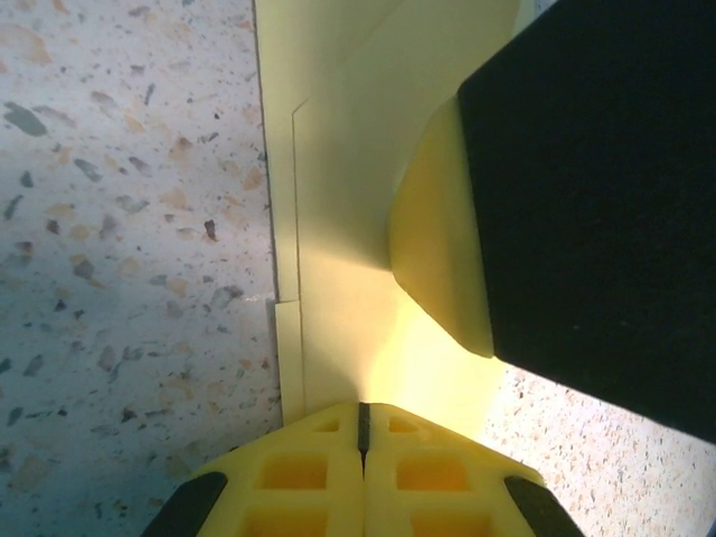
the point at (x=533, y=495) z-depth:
2.3 inches
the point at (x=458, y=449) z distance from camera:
2.8 inches
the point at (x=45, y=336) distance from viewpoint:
2.4 inches
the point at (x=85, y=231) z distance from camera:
2.5 inches
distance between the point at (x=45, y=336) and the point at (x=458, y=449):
2.5 inches
